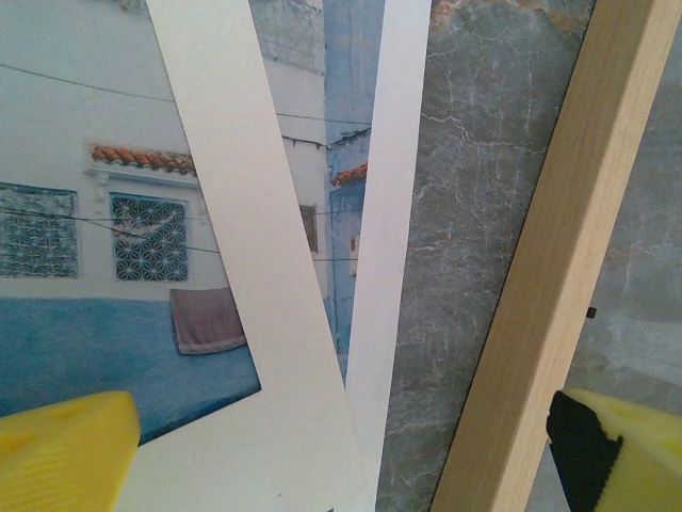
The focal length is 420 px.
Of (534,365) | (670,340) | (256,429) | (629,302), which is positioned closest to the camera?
(256,429)

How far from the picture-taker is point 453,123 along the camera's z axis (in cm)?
14.8

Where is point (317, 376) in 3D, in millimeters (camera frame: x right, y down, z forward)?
(-6, 37, 129)

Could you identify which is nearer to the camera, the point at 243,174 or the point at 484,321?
the point at 243,174

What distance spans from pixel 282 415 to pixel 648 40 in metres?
0.187

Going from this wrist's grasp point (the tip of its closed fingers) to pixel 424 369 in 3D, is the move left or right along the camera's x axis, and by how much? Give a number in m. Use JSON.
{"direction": "right", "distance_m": 0.032}

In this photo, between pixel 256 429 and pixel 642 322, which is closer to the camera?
pixel 256 429

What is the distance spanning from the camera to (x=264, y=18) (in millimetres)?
110

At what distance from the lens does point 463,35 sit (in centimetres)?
14.5

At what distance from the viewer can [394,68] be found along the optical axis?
13.0 cm

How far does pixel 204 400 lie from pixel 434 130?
0.369 feet

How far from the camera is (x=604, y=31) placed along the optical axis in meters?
0.168

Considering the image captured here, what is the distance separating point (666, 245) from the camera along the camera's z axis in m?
0.229

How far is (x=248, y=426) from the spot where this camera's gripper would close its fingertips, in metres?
0.040

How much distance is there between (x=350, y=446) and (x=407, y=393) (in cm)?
2.9

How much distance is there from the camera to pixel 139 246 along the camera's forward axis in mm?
102

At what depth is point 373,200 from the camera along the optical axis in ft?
0.434

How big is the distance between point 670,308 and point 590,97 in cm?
15.1

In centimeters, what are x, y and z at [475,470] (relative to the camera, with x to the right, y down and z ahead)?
(5.2, 7.9, 15.4)

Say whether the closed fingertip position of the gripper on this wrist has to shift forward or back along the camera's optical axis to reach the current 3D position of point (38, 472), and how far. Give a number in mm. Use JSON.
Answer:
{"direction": "back", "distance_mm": 27}

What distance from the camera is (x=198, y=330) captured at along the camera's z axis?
0.111 meters

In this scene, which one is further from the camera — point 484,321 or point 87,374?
point 484,321

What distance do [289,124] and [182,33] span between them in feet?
0.110

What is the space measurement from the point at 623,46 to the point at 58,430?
212 millimetres

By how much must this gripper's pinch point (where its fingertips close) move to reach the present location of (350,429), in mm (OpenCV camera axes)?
(3, 22, 43)

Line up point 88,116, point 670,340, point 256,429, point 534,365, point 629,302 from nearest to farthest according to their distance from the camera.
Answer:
1. point 88,116
2. point 256,429
3. point 534,365
4. point 629,302
5. point 670,340

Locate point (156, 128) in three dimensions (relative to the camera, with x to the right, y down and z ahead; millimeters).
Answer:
(-44, -31, 101)
